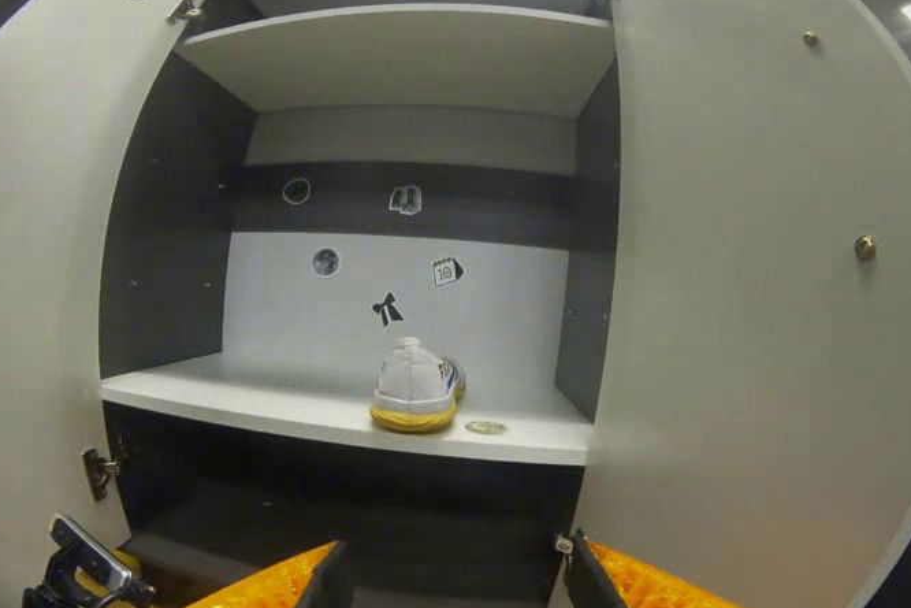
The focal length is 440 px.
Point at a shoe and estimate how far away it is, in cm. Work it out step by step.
Position in the image: (420, 388)
Opposite edges: (381, 374), (455, 408)
Size in the image = √((455 - 381)² + (408 - 374)²) = 81 px
Physical size ≈ 6.4 cm
Distance from the camera = focal length · physical size / size in the image = 440 · 6.4 / 81 = 34.8 cm
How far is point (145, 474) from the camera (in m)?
0.395
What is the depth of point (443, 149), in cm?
53.5
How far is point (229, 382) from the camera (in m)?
0.430
